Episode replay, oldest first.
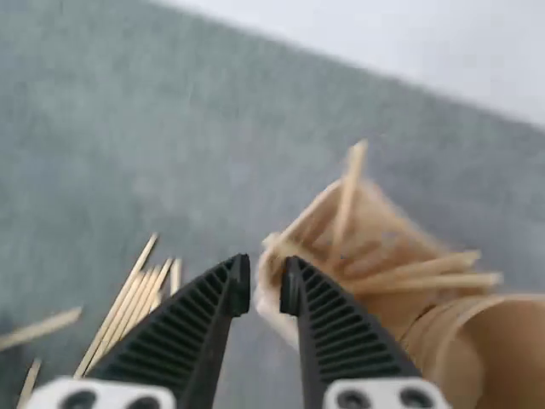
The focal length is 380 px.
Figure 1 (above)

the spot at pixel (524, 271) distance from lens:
35.0 centimeters
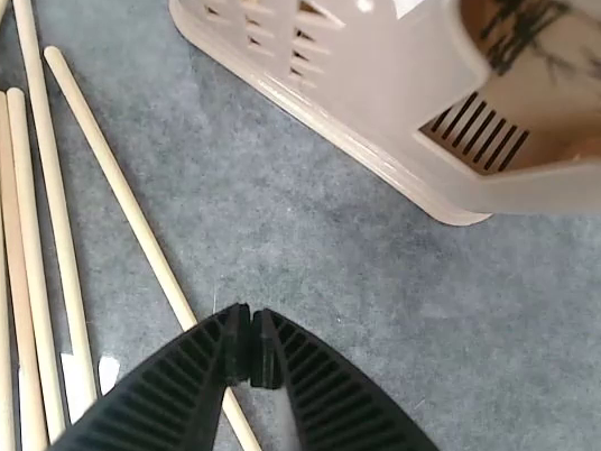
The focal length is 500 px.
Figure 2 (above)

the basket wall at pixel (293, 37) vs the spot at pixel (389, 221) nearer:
the basket wall at pixel (293, 37)
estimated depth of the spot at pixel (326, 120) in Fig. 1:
37.7 centimeters
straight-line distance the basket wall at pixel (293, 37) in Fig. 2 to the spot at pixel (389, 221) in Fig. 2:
8.6 centimeters
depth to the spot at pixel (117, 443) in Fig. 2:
8.3 centimeters
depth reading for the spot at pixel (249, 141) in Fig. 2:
18.8 centimeters
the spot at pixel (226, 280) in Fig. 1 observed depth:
11.8 centimeters
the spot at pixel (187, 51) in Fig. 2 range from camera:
18.7 centimeters
